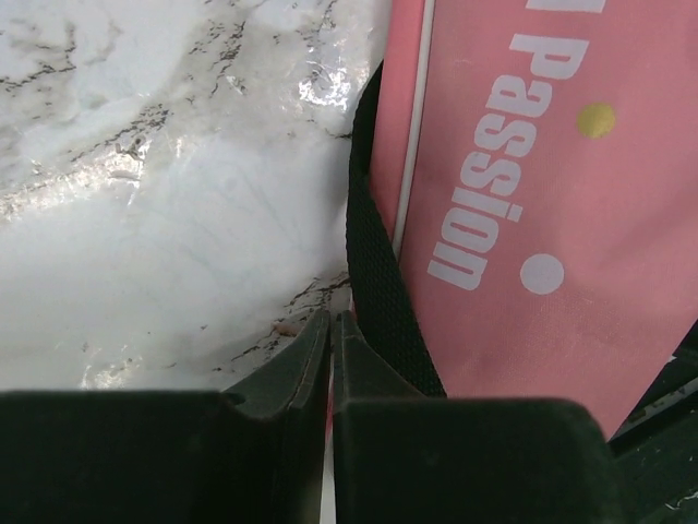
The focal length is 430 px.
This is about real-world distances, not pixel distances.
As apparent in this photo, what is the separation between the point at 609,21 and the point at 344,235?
0.314ft

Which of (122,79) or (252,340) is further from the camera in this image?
(252,340)

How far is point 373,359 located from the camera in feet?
0.328

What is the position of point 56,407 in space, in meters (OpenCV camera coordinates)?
(-0.024, 0.011, 0.034)

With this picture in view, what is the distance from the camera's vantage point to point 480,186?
122 mm

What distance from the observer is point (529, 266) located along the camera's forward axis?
0.120 m

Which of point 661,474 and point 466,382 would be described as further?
point 661,474

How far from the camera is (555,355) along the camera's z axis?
122 millimetres

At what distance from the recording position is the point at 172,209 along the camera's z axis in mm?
134

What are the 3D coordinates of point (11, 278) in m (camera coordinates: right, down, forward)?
(-0.101, 0.003, 0.125)

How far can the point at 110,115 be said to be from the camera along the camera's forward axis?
0.411ft

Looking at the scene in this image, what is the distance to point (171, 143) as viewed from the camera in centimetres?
13.1

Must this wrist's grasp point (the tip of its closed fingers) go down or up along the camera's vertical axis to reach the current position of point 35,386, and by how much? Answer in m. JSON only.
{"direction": "down", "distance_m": 0.019}

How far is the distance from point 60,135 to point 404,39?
4.14 inches

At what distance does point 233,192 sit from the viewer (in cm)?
13.8

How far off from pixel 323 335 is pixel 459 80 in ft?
0.272

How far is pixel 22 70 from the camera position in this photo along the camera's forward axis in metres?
0.118

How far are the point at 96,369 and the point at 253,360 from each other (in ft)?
0.162

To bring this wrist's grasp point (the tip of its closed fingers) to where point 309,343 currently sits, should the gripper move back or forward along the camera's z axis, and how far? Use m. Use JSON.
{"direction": "back", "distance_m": 0.038}

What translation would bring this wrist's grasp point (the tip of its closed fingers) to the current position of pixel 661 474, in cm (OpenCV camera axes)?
(16.6, 8.8, 6.9)

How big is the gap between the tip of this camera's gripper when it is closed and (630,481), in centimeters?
18.3

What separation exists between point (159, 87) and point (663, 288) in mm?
154

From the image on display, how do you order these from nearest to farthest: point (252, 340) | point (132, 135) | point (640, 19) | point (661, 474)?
point (640, 19) < point (132, 135) < point (252, 340) < point (661, 474)

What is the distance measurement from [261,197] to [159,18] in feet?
0.194

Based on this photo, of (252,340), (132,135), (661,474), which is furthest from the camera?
(661,474)

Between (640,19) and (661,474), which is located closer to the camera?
(640,19)

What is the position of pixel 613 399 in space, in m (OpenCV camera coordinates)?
(0.075, 0.038, 0.122)
